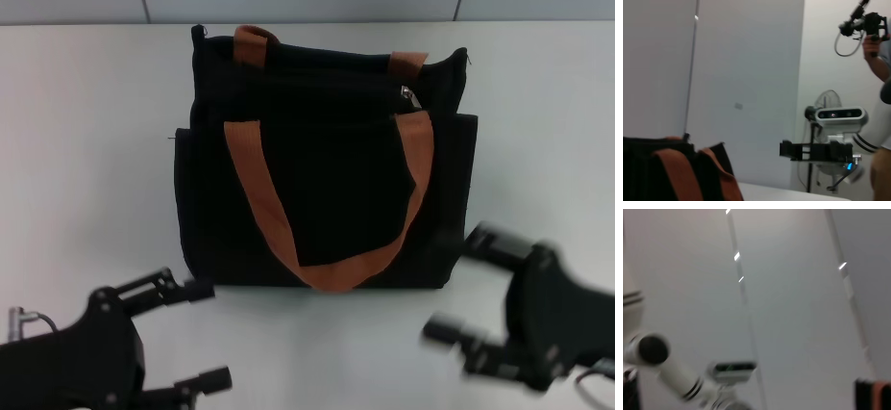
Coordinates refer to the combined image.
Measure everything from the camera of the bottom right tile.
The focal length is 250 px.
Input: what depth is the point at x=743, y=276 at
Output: 853 millimeters
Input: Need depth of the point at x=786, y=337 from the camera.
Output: 855 millimeters
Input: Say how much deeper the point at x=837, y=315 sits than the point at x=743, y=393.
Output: 150 millimeters
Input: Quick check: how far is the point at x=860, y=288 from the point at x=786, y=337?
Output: 300 millimeters
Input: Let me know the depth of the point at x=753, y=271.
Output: 872 millimeters
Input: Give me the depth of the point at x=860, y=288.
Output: 856 millimeters
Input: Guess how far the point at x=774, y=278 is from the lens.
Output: 889 millimeters
